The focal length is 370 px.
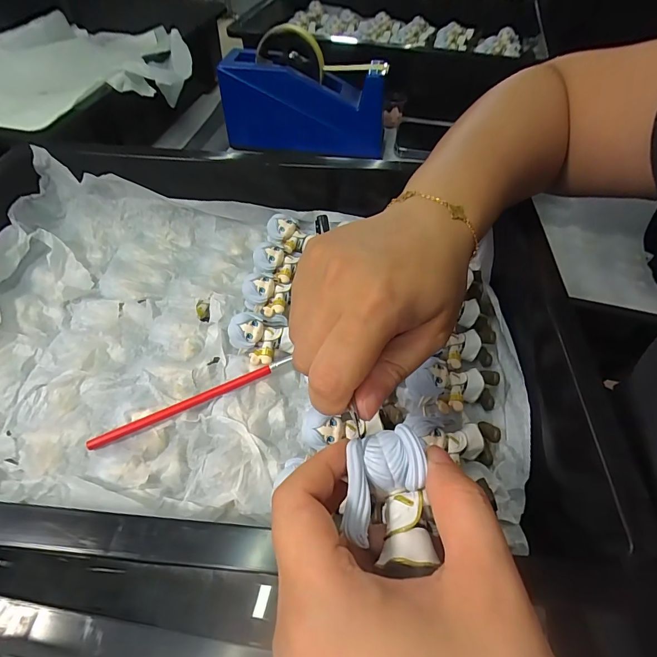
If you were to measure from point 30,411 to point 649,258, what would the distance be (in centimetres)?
89.7

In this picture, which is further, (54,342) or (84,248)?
(84,248)

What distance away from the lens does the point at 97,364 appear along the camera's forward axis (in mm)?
270

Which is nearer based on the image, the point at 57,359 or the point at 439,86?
the point at 57,359

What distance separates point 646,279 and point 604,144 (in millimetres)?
521

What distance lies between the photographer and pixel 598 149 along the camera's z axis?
24.7 cm

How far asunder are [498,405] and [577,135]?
188mm

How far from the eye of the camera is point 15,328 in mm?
284

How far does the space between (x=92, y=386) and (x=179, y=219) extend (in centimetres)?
17.4

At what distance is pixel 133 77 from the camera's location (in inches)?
15.91

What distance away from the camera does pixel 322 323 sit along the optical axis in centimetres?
15.3

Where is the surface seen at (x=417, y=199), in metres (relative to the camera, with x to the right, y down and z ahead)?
(0.045, -0.065, 0.189)

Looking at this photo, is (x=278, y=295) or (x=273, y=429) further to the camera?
(x=278, y=295)

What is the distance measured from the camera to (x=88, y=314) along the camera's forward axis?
0.294 m

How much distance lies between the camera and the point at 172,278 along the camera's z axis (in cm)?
32.8

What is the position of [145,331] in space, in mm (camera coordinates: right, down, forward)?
(-144, 2, 294)

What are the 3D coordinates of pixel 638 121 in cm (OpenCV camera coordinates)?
(19.5, -13.1, 23.6)

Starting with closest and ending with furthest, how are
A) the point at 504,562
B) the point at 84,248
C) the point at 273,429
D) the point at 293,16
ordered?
the point at 504,562 → the point at 273,429 → the point at 84,248 → the point at 293,16

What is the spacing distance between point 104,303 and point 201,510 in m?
0.183

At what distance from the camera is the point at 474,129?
0.813ft

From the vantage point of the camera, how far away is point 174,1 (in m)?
0.548

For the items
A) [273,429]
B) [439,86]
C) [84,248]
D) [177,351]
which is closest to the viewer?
[273,429]

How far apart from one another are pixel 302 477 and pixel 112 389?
0.641ft
